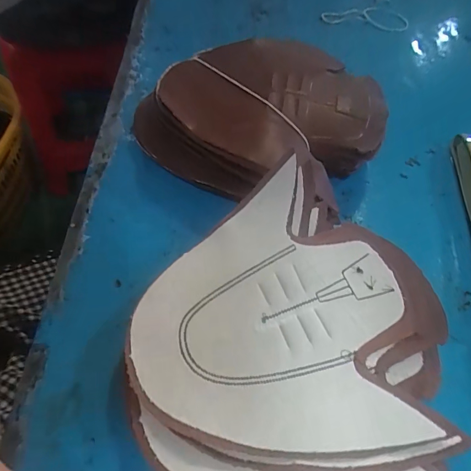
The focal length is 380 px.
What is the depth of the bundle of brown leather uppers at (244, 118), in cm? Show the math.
Opposite edges: (136, 141), (379, 85)
Real size ≈ 22.3 cm
Apparent size = √((379 − 136)² + (141 − 85)²) = 249 px
Distance = focal length × real size / apparent size = 380 × 22.3 / 249 = 34.0 cm
